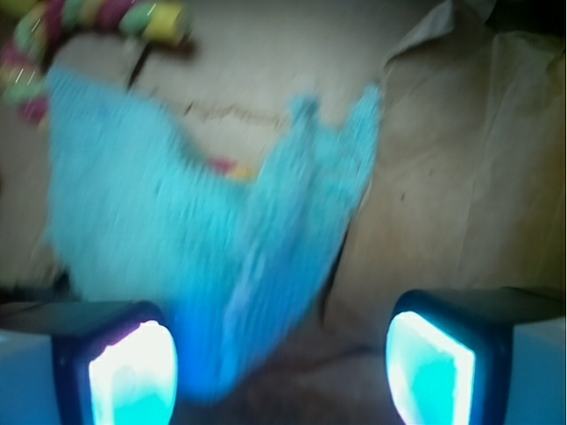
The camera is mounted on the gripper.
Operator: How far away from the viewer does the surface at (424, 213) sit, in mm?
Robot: 119 mm.
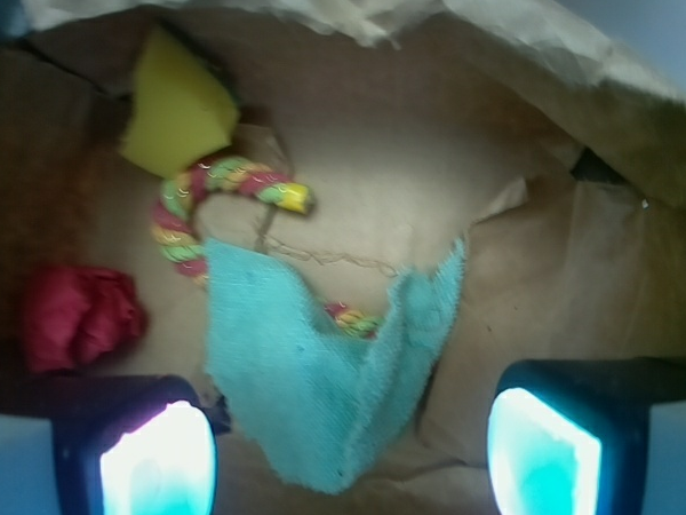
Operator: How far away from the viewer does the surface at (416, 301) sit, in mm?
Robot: 162 mm.
